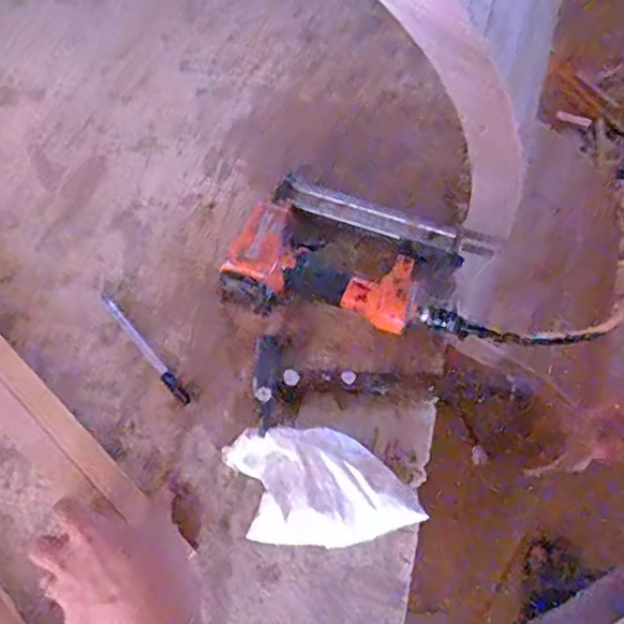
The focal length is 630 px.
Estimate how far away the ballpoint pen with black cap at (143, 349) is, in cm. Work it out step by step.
Opposite edges: (102, 296), (188, 403)
Real size ≈ 13.9 cm
Size in pixels = sqrt((188 - 102)^2 + (403 - 296)^2) = 137 px
Depth = focal length * real size / size in pixels = 630 * 13.9 / 137 = 63.9 cm
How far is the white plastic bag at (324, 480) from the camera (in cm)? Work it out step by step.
Opposite edges: (223, 449), (427, 518)
Real size ≈ 19.3 cm
Size in pixels = sqrt((427 - 223)^2 + (518 - 449)^2) = 215 px
Depth = focal length * real size / size in pixels = 630 * 19.3 / 215 = 56.6 cm
